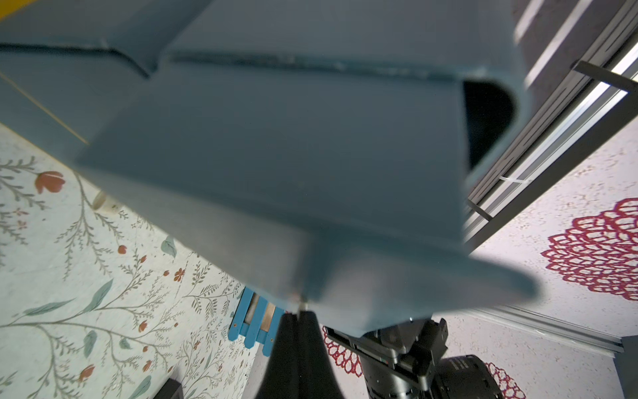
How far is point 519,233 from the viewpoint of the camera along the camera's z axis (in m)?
0.436

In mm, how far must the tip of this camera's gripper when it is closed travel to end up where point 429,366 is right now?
162

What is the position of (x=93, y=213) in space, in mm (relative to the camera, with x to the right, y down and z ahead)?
(-165, 12, 176)

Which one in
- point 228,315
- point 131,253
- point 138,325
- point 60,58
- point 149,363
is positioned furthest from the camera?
point 228,315

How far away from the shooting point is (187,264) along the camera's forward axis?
285 millimetres

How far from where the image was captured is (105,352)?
0.206m

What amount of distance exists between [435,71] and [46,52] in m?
0.091

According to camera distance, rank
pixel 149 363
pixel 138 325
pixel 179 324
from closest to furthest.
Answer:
pixel 138 325, pixel 149 363, pixel 179 324

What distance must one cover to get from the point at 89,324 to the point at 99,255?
0.057 meters

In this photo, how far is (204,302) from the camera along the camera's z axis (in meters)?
0.334

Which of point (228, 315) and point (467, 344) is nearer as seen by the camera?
point (228, 315)

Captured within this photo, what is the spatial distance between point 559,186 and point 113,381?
615 mm

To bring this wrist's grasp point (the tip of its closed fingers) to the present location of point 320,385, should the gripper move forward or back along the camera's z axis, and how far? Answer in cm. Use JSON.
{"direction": "back", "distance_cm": 3.9}

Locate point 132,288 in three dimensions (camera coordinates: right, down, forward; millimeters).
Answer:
(-168, 84, 219)

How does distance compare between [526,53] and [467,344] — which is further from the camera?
[467,344]

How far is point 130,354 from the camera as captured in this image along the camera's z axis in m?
0.231

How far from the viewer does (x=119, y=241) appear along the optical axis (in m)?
0.198

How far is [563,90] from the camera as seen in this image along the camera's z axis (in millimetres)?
232

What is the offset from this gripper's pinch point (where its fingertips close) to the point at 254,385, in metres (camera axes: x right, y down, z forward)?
(-0.136, 0.446, 0.531)

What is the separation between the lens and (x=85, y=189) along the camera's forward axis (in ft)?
0.548

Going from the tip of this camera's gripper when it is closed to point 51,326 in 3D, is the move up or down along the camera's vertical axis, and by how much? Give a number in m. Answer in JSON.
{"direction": "down", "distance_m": 0.039}

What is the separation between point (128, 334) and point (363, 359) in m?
0.237

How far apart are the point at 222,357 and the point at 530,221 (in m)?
0.620

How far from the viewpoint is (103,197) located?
17.9 centimetres

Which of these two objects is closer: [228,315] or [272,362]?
[272,362]

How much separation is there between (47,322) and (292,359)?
21.0cm

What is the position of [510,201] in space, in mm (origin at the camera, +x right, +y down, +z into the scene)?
(217, 4, 233)
